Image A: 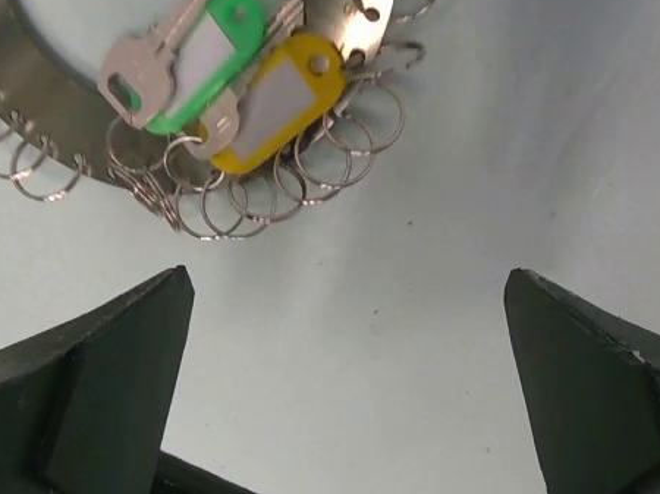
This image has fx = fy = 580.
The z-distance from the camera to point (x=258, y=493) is 0.235 meters.
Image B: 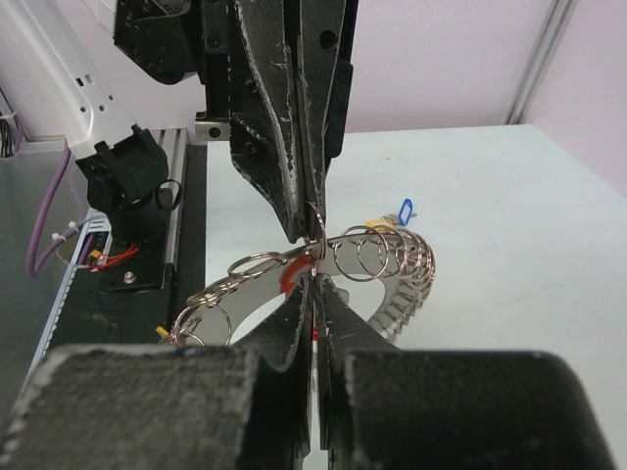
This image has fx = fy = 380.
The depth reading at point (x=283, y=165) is 0.147 meters.
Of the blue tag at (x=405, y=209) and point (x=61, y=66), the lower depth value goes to point (x=61, y=66).
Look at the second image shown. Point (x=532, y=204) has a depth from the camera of 0.625 meters.
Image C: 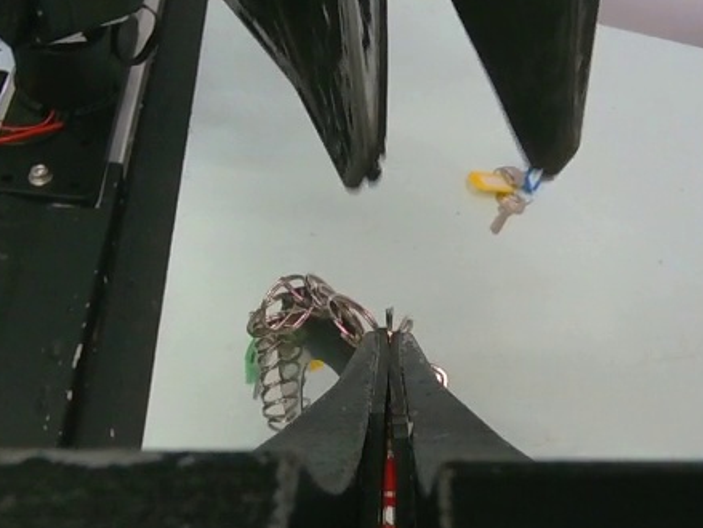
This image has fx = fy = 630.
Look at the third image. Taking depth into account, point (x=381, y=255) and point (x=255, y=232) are 0.094 meters apart.
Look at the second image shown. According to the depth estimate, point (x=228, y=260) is 0.504 meters from the camera.
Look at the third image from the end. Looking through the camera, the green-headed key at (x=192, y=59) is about 0.160 meters away.
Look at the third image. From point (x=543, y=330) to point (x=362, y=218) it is 0.162 meters.
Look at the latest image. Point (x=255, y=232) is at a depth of 0.454 meters.
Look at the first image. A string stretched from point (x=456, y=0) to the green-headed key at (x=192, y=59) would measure 0.074 meters.
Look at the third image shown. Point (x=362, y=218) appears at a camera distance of 0.484 meters.
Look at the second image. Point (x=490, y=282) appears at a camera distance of 0.500 meters.
